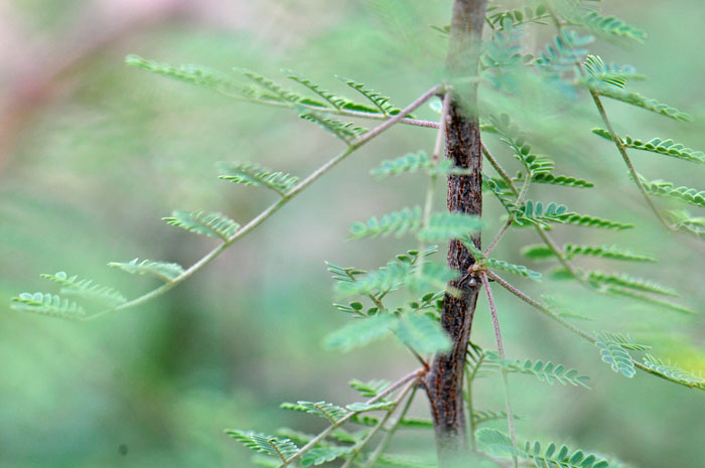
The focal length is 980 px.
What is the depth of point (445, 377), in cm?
25.2
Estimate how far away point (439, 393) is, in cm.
25.4
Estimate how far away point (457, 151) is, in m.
0.235
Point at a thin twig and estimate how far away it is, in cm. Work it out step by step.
Location: (274, 205)
Edges: (84, 320), (440, 88)
Size in the image = sqrt((440 - 84)**2 + (320 - 88)**2) = 425 px
Real size ~ 9.5 cm
Depth = focal length * real size / size in the image = 980 * 9.5 / 425 = 21.9 cm
